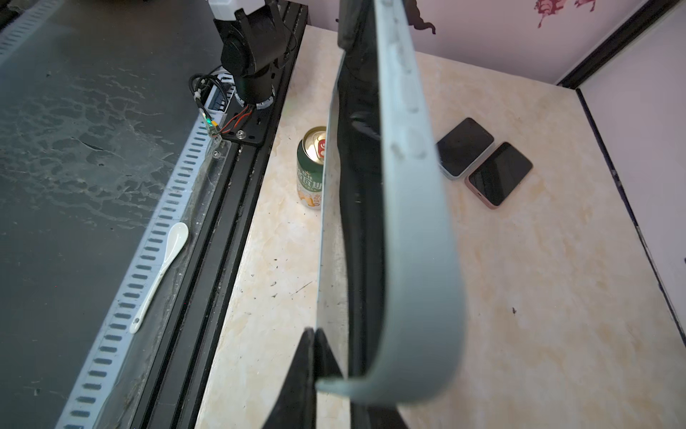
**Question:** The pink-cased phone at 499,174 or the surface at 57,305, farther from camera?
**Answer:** The pink-cased phone at 499,174 is further.

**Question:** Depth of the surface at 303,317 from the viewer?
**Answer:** That's 0.317 m.

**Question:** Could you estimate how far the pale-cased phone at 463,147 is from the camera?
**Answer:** I'd estimate 0.467 m.

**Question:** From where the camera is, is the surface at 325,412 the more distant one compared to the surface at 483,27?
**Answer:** nope

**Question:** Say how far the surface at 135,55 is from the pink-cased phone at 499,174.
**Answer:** Around 0.716 m.

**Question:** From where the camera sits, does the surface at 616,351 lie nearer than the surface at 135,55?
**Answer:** yep

